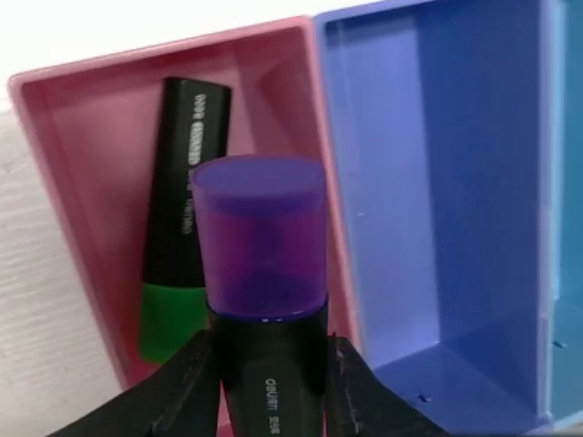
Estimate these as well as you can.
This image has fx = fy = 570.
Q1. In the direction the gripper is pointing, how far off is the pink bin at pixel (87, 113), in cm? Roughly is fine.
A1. 8 cm.

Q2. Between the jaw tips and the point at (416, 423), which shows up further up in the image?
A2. The jaw tips.

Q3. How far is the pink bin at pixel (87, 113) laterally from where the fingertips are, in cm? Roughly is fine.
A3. 7 cm left.

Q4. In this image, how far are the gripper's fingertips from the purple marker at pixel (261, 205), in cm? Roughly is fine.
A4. 5 cm.

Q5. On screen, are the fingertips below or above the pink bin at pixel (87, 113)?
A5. Below.

